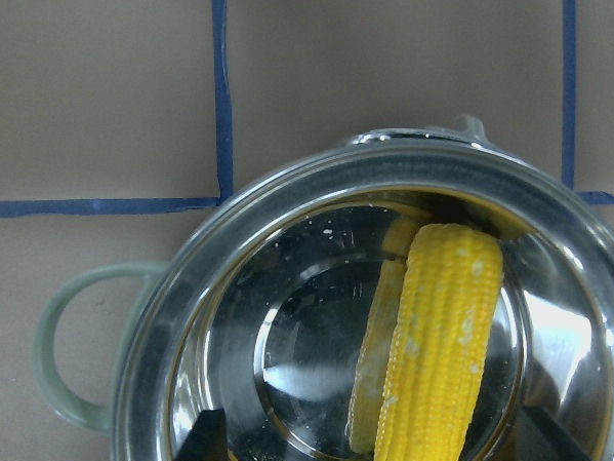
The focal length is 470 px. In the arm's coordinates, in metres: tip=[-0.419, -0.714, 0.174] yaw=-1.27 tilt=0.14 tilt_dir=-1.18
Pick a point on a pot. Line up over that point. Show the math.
Pot: pixel (249, 325)
Going straight down, the gripper lands at: (321, 320)
Offset right in the image ≈ -0.044 m
Offset up in the image ≈ 0.000 m
Image right, in the arm's axes = (cos(yaw), sin(yaw)) = (cos(-1.27), sin(-1.27)) = (0.296, -0.955)
Image up, in the arm's axes = (-sin(yaw), cos(yaw)) = (0.955, 0.296)
Move = offset right · image right + offset up · image up = -0.044 · (0.296, -0.955) + 0.000 · (0.955, 0.296) = (-0.013, 0.042) m
Goal = tip + move = (-0.419, -0.714) + (-0.013, 0.042) = (-0.432, -0.672) m
Distance to move = √((-0.013)² + 0.042²) = 0.044 m
Lined up already (within 0.02 m)? 0.044 ≥ 0.02, so no
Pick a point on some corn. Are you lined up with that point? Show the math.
Corn: pixel (452, 282)
Going straight down, the gripper lands at: (321, 320)
Offset right in the image ≈ 0.062 m
Offset up in the image ≈ 0.031 m
Image right, in the arm's axes = (cos(yaw), sin(yaw)) = (cos(-1.27), sin(-1.27)) = (0.296, -0.955)
Image up, in the arm's axes = (-sin(yaw), cos(yaw)) = (0.955, 0.296)
Move = offset right · image right + offset up · image up = 0.062 · (0.296, -0.955) + 0.031 · (0.955, 0.296) = (0.048, -0.050) m
Goal = tip + move = (-0.419, -0.714) + (0.048, -0.050) = (-0.371, -0.764) m
Distance to move = √(0.048² + (-0.050)²) = 0.069 m
Lined up (within 0.02 m)? 0.069 ≥ 0.02, so no
